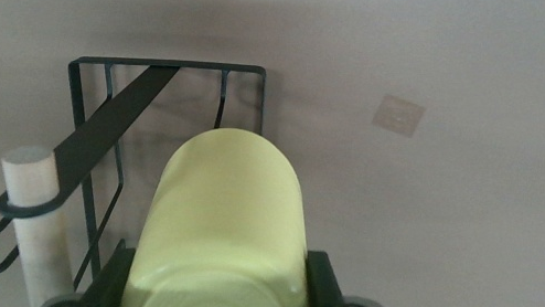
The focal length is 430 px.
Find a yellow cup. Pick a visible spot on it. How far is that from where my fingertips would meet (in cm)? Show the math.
Where the fingertips would meet: pixel (224, 271), depth ≈ 16.4 cm
Yellow cup: pixel (213, 300), depth ≈ 12.1 cm
Forward = object depth - fingertip depth = 12.1 - 16.4 = -4.3 cm
Right of the fingertips ≈ 0.0 cm
Down from the fingertips ≈ -0.7 cm
Distance = sqrt(forward^2 + right^2 + down^2) = sqrt((-4.3)^2 + 0.0^2 + (-0.7)^2) = 4.4 cm
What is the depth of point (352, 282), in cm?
34.0
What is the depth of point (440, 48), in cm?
27.2
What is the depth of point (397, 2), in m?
0.265
